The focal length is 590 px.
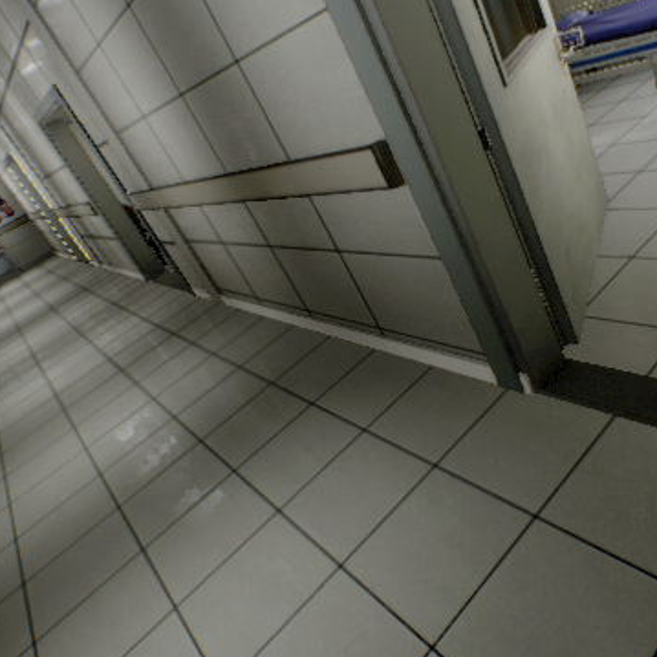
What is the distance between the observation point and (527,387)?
232 cm

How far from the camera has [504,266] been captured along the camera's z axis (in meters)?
2.12

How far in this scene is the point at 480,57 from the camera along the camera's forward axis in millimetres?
1957

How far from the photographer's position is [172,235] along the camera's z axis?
205 inches

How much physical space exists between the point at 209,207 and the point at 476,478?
275 cm

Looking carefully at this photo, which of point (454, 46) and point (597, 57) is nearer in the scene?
point (454, 46)

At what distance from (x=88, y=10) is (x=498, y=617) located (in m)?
3.80

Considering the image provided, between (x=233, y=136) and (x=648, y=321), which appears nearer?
(x=648, y=321)

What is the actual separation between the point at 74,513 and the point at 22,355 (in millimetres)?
4490

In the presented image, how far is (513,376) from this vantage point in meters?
2.34

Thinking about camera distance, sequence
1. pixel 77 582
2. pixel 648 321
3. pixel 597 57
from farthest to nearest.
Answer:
pixel 597 57, pixel 77 582, pixel 648 321

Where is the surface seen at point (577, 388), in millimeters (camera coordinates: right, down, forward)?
(971, 229, 2182)

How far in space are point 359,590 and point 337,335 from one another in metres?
1.84

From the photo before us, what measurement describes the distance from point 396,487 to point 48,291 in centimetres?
980

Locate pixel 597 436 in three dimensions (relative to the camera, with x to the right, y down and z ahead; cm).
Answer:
(95, 37, 198)

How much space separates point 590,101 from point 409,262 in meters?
4.07

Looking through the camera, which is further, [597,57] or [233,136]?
[597,57]

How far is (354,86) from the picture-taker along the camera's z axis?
2.03m

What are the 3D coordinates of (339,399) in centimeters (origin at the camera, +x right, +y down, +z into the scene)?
(8, 35, 304)

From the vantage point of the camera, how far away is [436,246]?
7.20ft

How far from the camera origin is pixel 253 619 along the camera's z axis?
2137 millimetres

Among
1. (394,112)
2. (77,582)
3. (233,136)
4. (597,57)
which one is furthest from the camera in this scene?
(597,57)

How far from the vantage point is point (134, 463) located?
3.58m
